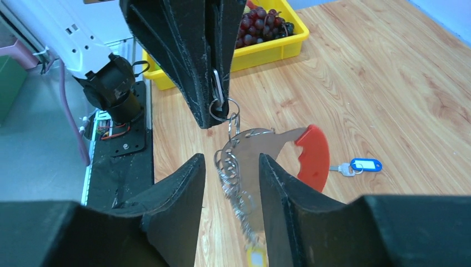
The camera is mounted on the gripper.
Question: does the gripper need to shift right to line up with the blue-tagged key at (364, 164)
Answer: yes

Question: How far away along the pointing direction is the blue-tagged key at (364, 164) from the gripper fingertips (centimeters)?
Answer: 12.8 centimeters

